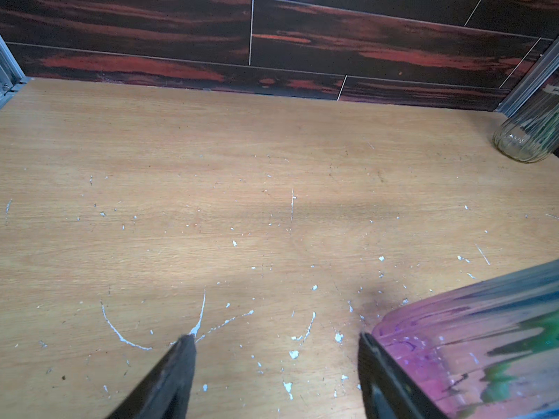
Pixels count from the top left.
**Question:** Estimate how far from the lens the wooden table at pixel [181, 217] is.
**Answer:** 29.4 centimetres

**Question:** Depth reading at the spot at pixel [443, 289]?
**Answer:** 29.6 centimetres

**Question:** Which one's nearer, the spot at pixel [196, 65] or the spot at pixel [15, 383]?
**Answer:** The spot at pixel [15, 383]

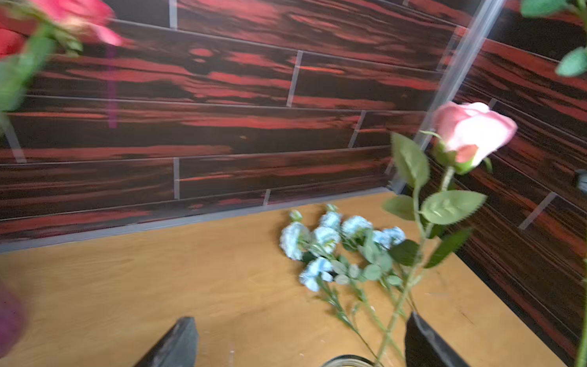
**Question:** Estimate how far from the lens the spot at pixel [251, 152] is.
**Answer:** 60.1 centimetres

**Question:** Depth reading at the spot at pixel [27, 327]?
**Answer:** 39.7 centimetres

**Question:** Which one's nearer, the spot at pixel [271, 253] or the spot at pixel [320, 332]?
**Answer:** The spot at pixel [320, 332]

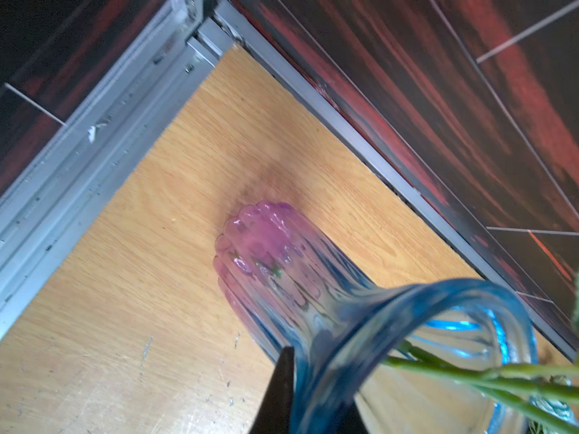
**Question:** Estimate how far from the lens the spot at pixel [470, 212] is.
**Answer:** 33.2 centimetres

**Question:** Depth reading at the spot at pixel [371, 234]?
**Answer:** 33.0 centimetres

